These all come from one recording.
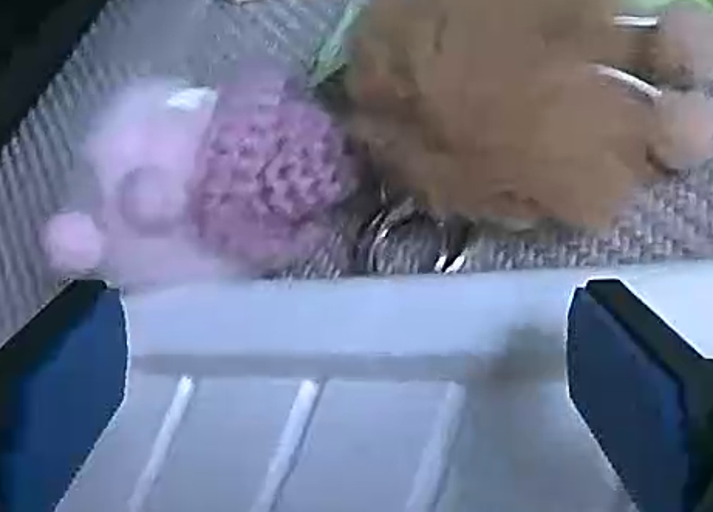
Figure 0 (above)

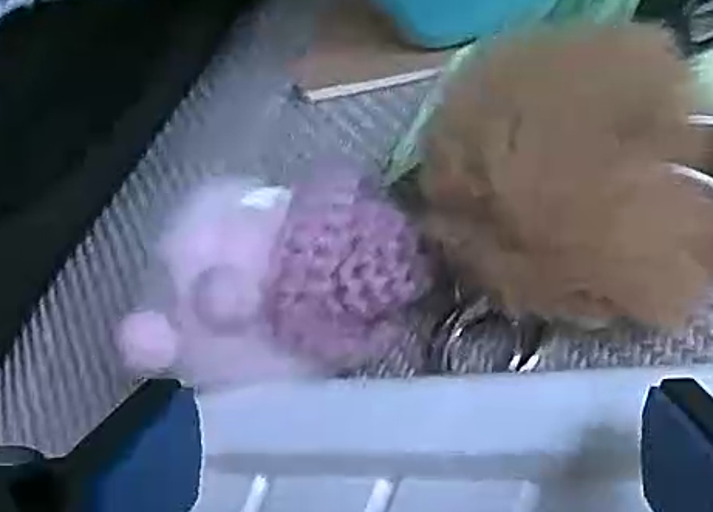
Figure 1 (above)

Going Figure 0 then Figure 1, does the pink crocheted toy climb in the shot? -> No.
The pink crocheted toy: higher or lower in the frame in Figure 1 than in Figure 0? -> Lower.
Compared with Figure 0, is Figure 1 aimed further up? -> Yes.
